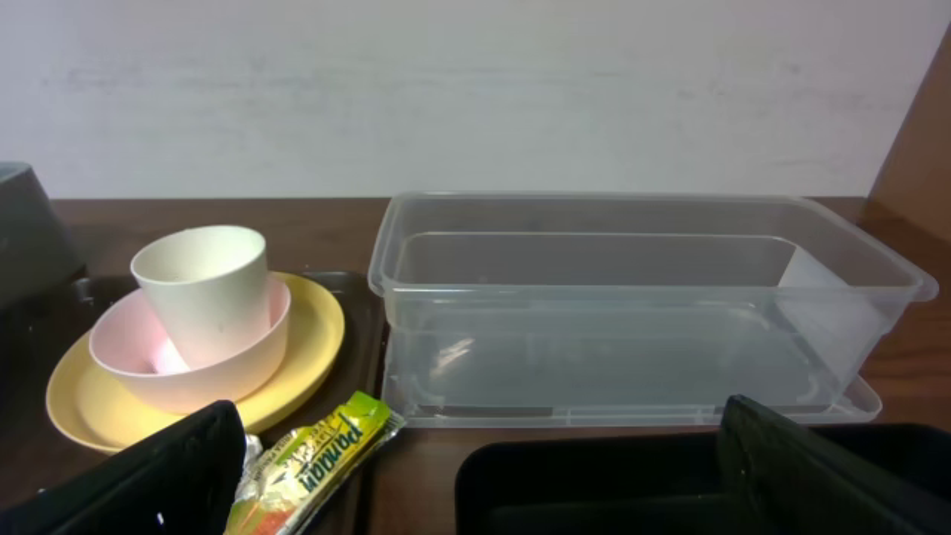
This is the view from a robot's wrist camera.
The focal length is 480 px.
> Which is the shorter reach from the fingertips, the white cup or the plate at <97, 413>? Answer in JSON.
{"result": "white cup"}
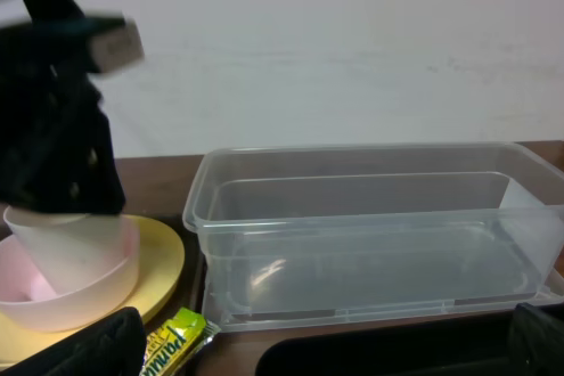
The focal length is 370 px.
> Which is the shorter reach from the fingertips, the white bowl at <9, 284> or the white cup? Answer in JSON.
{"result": "white cup"}
